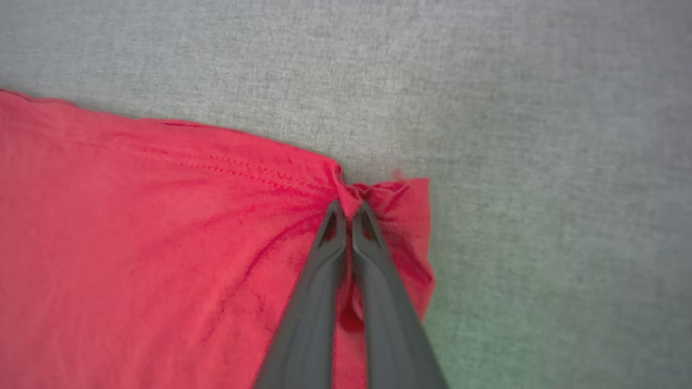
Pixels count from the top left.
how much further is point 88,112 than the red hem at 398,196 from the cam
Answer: 2.7 cm
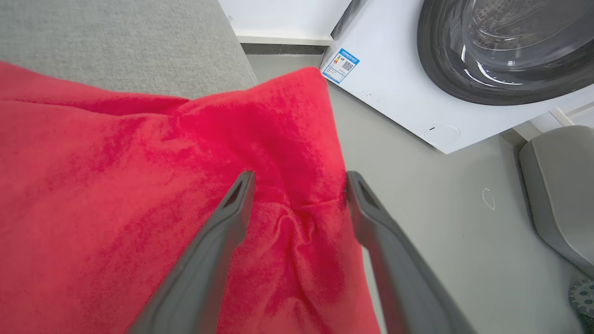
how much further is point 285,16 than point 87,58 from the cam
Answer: 46.9 cm
